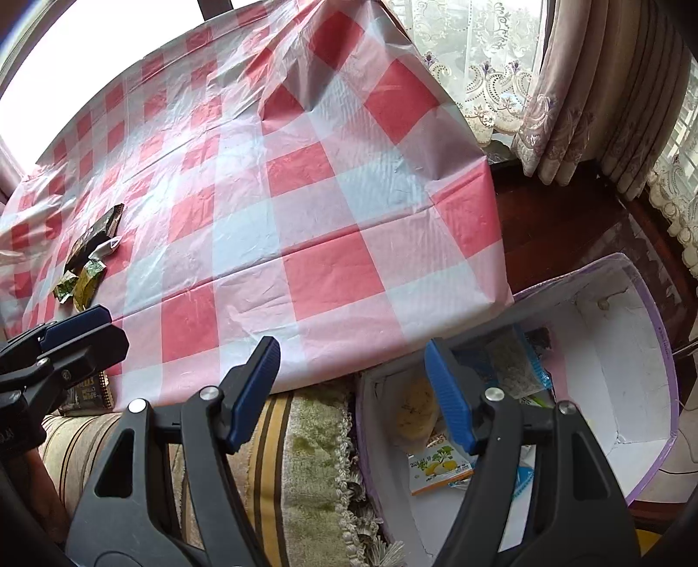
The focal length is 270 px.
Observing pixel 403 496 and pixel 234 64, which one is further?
pixel 234 64

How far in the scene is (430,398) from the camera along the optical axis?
8.60 inches

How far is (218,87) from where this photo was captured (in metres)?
0.314

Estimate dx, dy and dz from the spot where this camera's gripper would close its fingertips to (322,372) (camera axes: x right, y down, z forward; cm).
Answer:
(-1.8, 1.9, 1.2)

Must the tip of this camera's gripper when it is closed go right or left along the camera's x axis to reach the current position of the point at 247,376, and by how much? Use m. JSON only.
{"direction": "left", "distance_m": 0.038}

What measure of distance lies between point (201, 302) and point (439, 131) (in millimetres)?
212

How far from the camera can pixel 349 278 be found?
166 millimetres

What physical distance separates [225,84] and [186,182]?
0.680ft

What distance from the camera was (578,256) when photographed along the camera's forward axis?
0.820 meters

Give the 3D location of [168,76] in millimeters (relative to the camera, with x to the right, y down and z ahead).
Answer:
(-349, -366, 312)

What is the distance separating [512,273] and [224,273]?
91.8 cm

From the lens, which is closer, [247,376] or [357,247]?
[247,376]

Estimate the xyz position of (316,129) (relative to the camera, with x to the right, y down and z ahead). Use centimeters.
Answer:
(-3.6, -14.0, 23.9)

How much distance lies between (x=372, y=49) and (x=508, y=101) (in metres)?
0.955

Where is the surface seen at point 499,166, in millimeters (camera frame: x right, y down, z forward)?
(584, -421, 905)

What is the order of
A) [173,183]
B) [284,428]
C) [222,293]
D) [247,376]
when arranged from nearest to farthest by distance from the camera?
[247,376], [284,428], [222,293], [173,183]

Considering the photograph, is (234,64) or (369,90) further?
(234,64)

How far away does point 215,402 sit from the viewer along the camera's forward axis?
0.224 feet

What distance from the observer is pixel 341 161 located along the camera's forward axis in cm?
21.6

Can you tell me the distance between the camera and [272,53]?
0.256 metres

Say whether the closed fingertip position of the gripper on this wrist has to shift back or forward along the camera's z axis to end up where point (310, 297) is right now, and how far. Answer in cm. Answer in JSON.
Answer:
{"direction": "forward", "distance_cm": 3.3}

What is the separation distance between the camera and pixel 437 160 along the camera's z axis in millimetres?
179

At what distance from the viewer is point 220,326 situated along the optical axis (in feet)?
0.525

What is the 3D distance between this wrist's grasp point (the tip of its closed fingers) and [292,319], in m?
0.047

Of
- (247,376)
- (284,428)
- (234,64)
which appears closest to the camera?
(247,376)

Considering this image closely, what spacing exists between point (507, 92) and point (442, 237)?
39.10 inches

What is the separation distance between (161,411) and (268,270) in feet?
0.400
